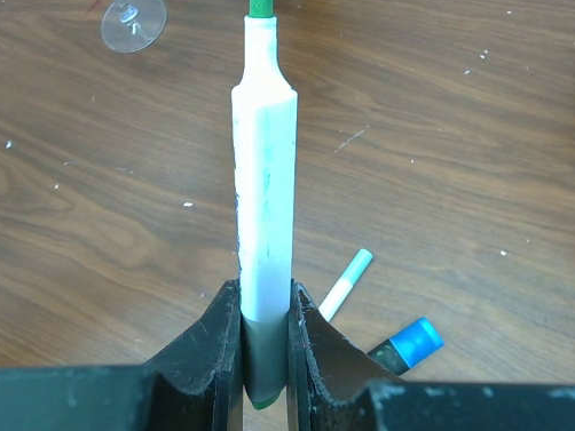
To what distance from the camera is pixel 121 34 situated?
500 millimetres

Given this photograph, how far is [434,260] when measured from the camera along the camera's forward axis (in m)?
0.37

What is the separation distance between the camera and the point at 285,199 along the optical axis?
97 millimetres

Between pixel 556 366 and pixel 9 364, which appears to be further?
pixel 9 364

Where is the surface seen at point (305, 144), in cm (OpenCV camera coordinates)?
(1.6, -6.5, 42.2)

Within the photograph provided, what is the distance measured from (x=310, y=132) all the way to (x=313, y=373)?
363 millimetres

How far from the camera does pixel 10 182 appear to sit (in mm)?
472

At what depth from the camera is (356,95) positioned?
1.402 ft

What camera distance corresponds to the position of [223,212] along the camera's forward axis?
417 mm

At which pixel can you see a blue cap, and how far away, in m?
[416,340], 0.340 m

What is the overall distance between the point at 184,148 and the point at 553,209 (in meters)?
0.33

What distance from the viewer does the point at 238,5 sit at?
0.48 metres

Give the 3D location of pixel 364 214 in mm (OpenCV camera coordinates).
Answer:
(66, -1, 393)

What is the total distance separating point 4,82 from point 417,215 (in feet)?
1.59

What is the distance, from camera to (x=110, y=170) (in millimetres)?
453

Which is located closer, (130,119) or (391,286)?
(391,286)

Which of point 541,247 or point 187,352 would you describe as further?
point 541,247

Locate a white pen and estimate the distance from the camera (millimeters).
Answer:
[264, 186], 92 millimeters

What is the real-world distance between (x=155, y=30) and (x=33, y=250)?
0.27 metres
